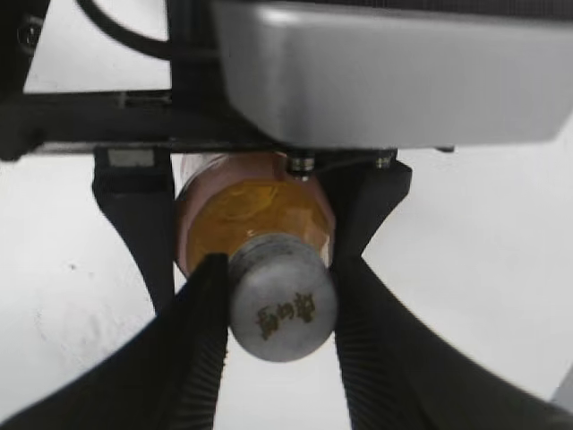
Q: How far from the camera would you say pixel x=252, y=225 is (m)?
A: Depth: 0.130 m.
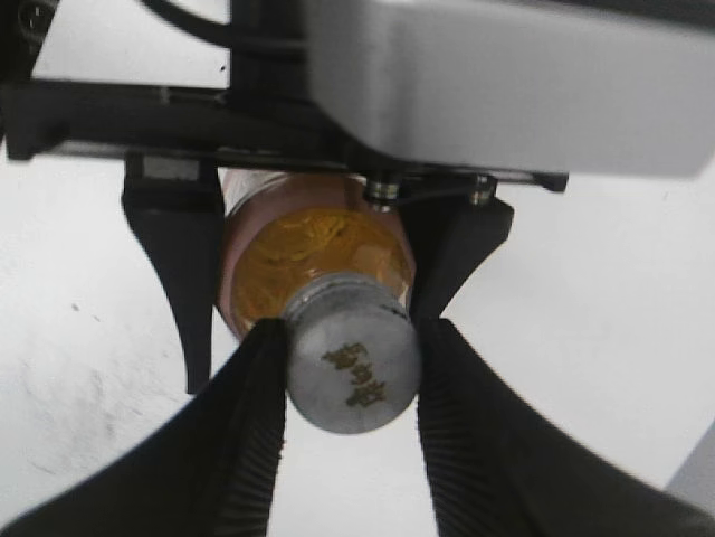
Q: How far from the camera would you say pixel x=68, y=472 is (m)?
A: Depth: 0.335 m.
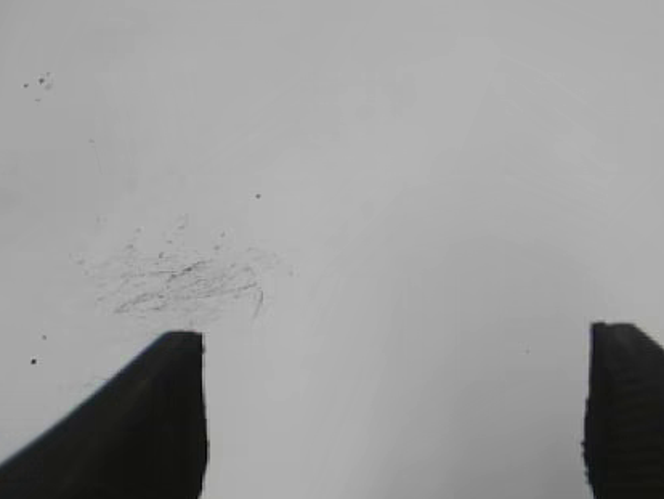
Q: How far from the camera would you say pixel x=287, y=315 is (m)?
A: Depth: 0.397 m.
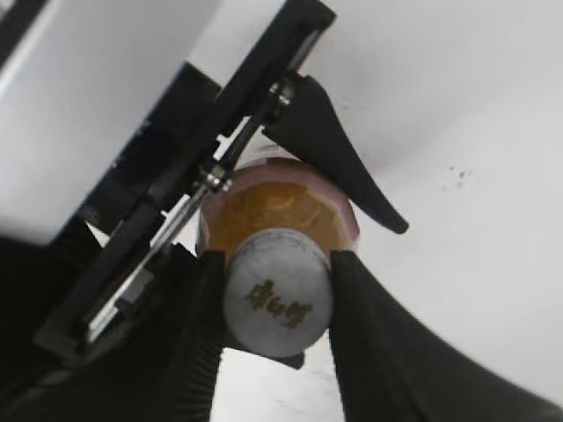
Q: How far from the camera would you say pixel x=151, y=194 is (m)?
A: Depth: 0.122 m.
